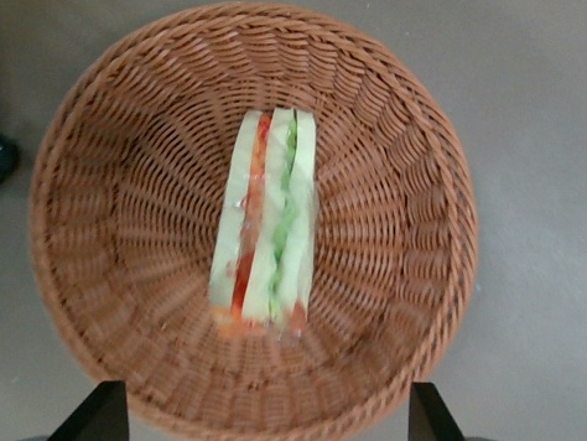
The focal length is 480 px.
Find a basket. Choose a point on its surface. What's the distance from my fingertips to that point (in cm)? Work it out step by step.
Where the fingertips would meet: pixel (272, 389), depth ~ 16.3 cm
Basket: pixel (131, 180), depth ~ 35.5 cm
Forward = object depth - fingertip depth = 35.5 - 16.3 = 19.2 cm
Right of the fingertips ~ -11.8 cm
Down from the fingertips ~ -9.3 cm
Straight-line distance = sqrt(forward**2 + right**2 + down**2) = sqrt(19.2**2 + (-11.8)**2 + (-9.3)**2) = 24.4 cm
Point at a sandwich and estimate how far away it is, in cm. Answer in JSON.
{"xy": [265, 229], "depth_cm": 26.0}
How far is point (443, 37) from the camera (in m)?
0.328
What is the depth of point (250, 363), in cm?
36.3
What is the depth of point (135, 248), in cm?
36.2
